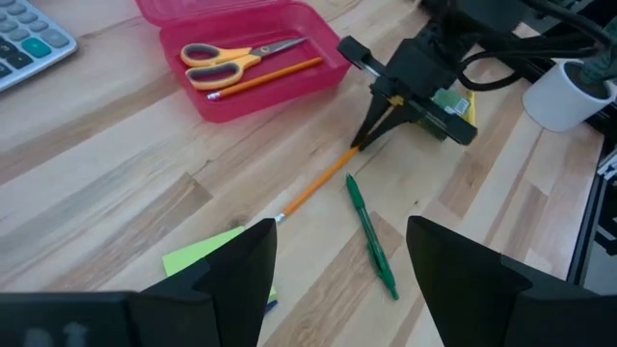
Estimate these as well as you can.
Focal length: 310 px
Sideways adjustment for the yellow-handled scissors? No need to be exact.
Left: 12 cm.
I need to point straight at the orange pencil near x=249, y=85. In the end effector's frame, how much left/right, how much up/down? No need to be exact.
Left: 9 cm and up: 3 cm.
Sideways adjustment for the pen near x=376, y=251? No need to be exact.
Right: 6 cm.
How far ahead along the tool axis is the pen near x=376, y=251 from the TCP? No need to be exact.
~19 cm.
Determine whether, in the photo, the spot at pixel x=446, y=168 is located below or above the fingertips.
Above.
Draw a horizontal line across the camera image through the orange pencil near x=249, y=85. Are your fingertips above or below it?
Below.
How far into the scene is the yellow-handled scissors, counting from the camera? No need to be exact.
~40 cm.
